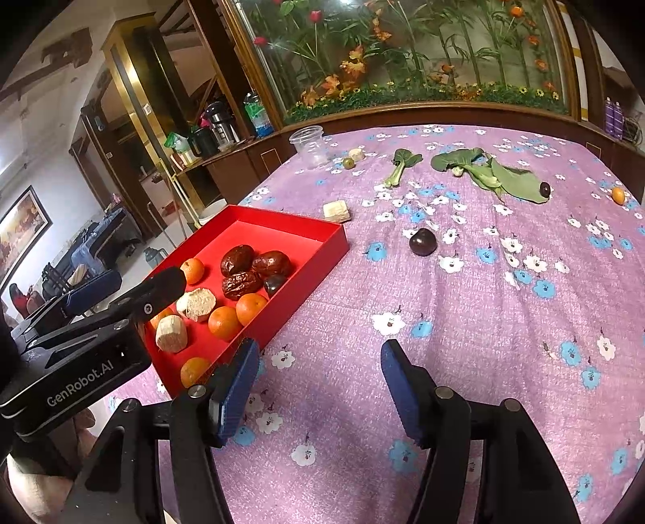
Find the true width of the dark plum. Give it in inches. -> Close to 1.1 inches.
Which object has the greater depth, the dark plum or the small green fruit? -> The small green fruit, by depth.
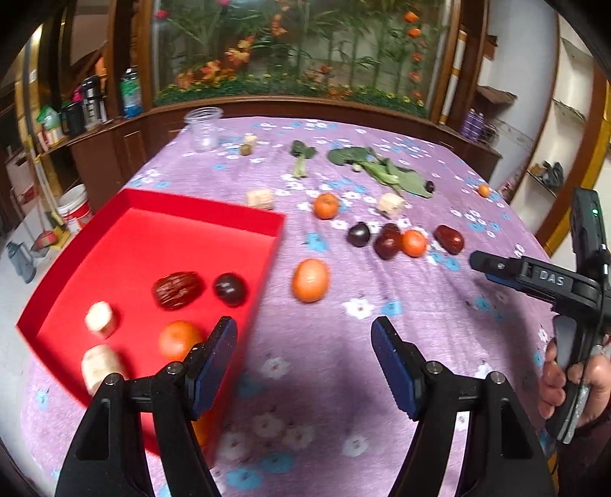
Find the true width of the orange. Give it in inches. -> Close to 1.2 inches.
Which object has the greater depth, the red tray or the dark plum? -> The red tray, by depth.
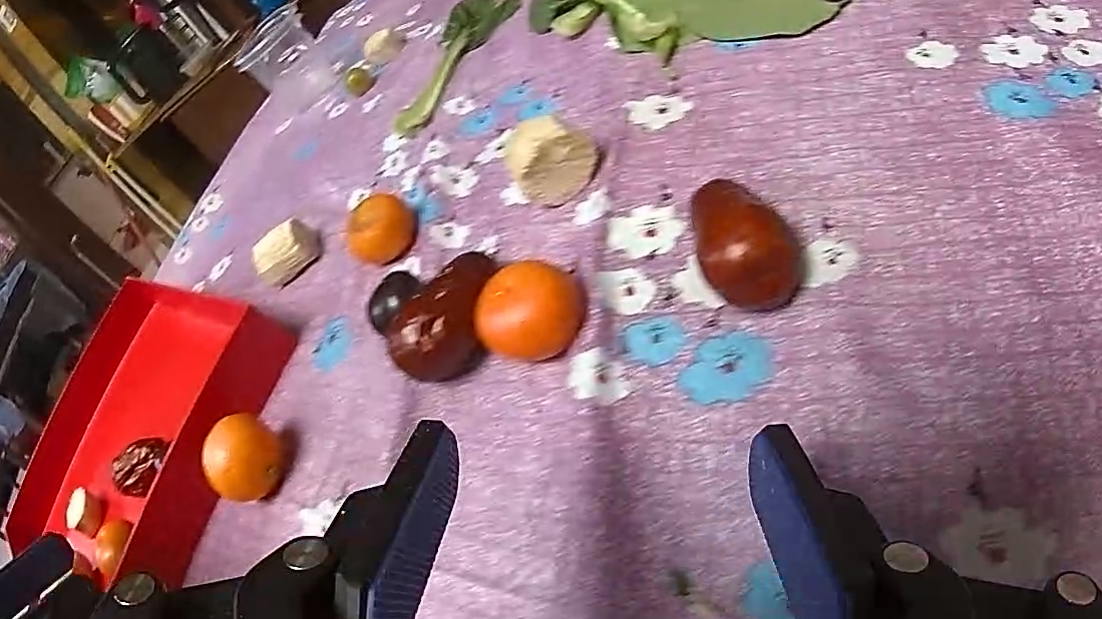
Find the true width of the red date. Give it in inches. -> Close to 1.1 inches.
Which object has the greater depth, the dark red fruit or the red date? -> The dark red fruit, by depth.
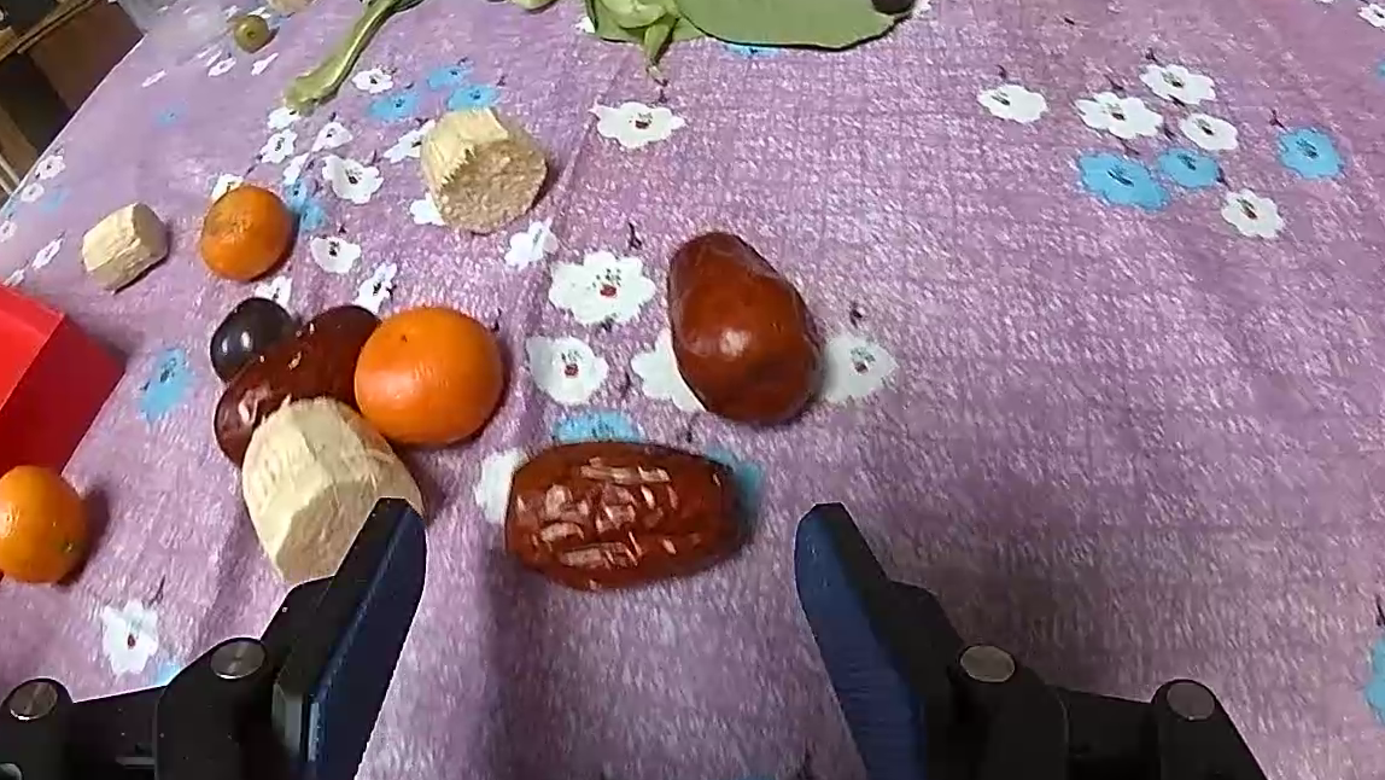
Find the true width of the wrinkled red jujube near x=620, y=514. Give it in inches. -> Close to 1.1 inches.
